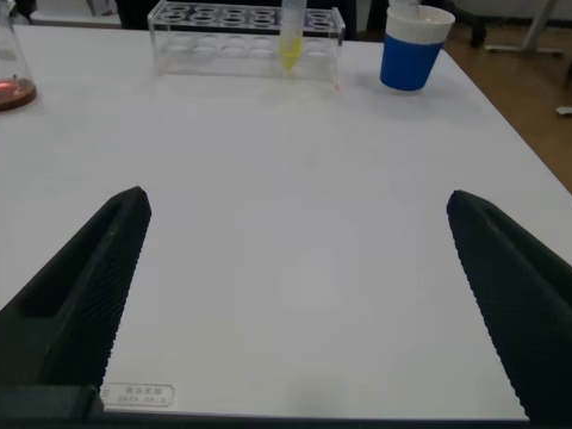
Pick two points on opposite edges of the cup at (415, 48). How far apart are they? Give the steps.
Real size ≈ 6.5 cm
Endpoints: (383, 44), (439, 51)
Size in pixels = √((439 − 383)² + (51 − 44)²) = 56 px
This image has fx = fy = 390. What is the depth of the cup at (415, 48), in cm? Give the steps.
Distance from the camera = focal length × real size / size in pixels = 390 × 6.5 / 56 = 45.3 cm
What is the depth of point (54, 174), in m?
0.351
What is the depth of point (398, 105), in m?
0.473
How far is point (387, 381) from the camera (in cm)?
22.4
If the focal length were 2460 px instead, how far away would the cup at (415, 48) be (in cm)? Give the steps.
Distance from the camera = focal length × real size / size in pixels = 2460 × 6.5 / 56 = 285.5 cm
